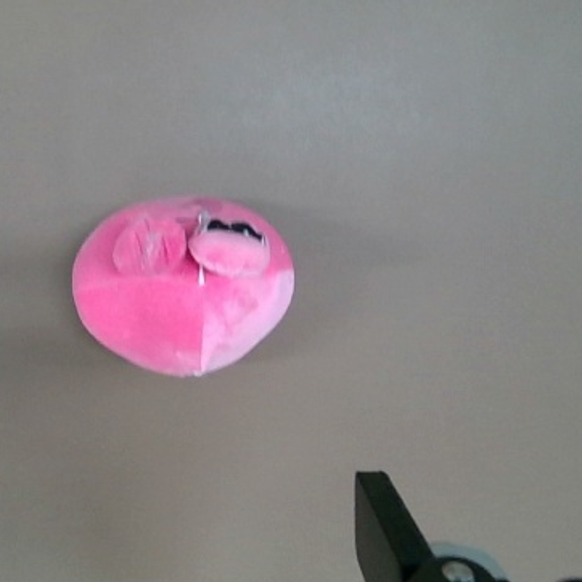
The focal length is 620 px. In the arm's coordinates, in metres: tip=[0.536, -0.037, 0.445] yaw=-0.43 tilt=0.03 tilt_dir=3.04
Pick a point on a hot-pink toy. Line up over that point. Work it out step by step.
Hot-pink toy: at (184, 278)
Going straight down, the gripper lands at: (208, 277)
Offset right in the picture ≈ -0.019 m
Offset up in the picture ≈ -0.001 m
Picture right, in the arm's axes = (cos(yaw), sin(yaw)) = (cos(-0.43), sin(-0.43)) = (0.909, -0.417)
Picture up, in the arm's axes = (-sin(yaw), cos(yaw)) = (0.417, 0.909)
Move = offset right × picture right + offset up × picture up = -0.019 × (0.909, -0.417) + (-0.001) × (0.417, 0.909) = (-0.018, 0.007) m
Goal = tip + move = (0.536, -0.037) + (-0.018, 0.007) = (0.518, -0.030) m
Length of the move = √((-0.018)² + 0.007²) = 0.019 m
Lined up already (within 0.02 m)? 0.019 < 0.02, so yes
